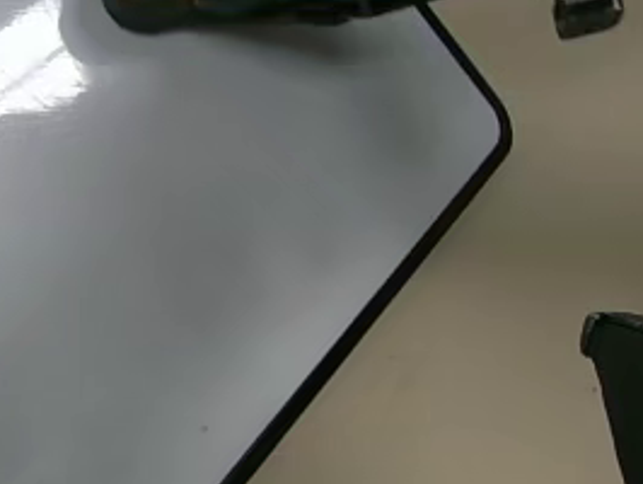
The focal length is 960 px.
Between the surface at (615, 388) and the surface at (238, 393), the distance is 12.0 cm.
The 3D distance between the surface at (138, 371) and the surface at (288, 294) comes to 4.6 cm.
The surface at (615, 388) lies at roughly 10.5 cm from the camera.
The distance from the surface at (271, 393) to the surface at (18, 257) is 6.6 cm.
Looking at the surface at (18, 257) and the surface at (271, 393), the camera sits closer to the surface at (18, 257).
